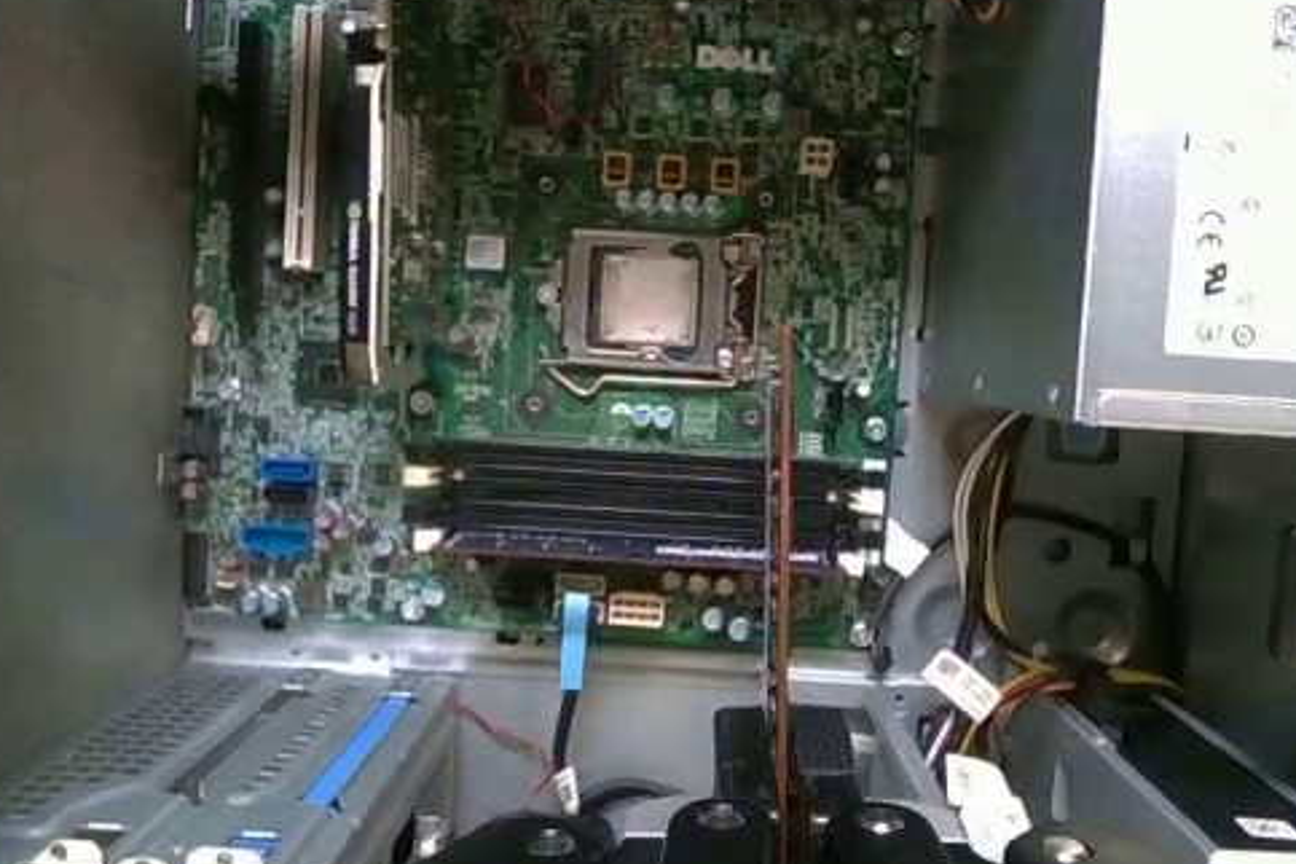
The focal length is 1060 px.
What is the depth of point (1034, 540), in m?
0.38
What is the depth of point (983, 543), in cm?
37.5
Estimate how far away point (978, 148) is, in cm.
31.7
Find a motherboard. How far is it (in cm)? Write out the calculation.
Position in the image: (532, 216)
Endpoints: (193, 260), (903, 304)
Size in pixels = √((903 − 193)² + (304 − 260)²) = 711 px
Actual size ≈ 24.4 cm
Distance = focal length × actual size / size in pixels = 1060 × 24.4 / 711 = 36.4 cm
